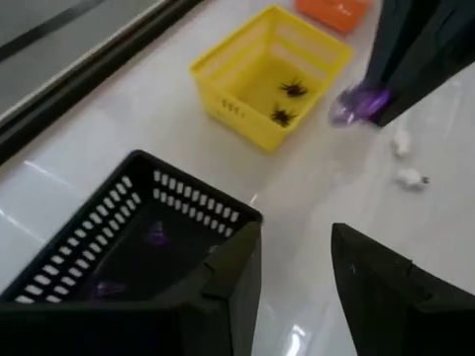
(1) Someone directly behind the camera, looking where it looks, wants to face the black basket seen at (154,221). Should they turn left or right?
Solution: left
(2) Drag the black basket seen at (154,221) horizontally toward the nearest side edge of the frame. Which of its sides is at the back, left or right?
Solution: right
